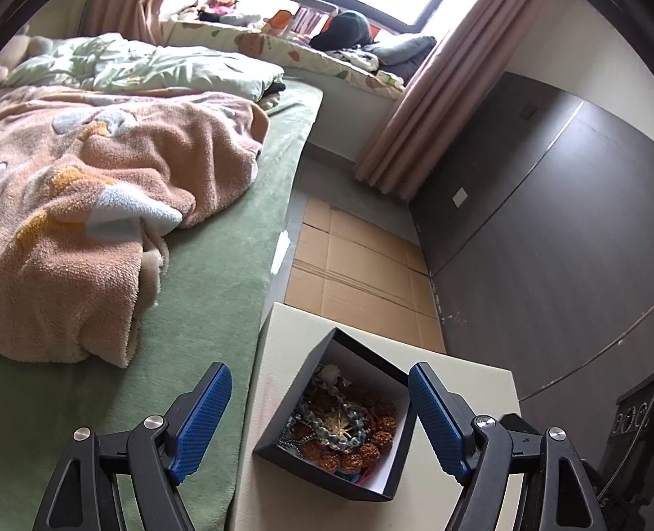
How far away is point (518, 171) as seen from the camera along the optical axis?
0.927m

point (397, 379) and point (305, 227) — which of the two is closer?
point (397, 379)

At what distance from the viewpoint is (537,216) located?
0.787m

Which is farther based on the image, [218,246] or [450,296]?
[450,296]

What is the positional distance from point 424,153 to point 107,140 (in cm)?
157.4

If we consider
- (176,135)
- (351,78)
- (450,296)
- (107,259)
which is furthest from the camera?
(351,78)

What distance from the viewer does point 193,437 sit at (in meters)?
0.068

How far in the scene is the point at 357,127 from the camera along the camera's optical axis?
1.501 metres

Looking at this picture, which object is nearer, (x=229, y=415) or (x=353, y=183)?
(x=229, y=415)

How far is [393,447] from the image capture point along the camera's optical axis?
19.4 cm

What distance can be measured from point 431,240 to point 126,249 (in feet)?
4.717

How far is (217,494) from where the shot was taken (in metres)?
0.144

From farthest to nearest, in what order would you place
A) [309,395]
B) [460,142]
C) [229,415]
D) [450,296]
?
[460,142] → [450,296] → [309,395] → [229,415]

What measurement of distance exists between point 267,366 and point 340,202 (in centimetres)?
126.3

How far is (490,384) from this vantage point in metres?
0.355

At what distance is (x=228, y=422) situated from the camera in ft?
0.629

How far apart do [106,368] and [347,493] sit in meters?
0.223

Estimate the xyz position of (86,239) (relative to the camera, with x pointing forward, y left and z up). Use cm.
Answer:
(15.5, 18.7, 2.6)

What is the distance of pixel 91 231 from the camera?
16.0 cm

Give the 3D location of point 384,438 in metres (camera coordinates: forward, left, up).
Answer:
(0.197, -0.050, -0.144)

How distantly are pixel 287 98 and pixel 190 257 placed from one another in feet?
2.805

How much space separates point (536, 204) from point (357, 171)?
1018 millimetres

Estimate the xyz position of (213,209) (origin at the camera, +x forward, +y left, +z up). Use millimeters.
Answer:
(322, 140, 72)
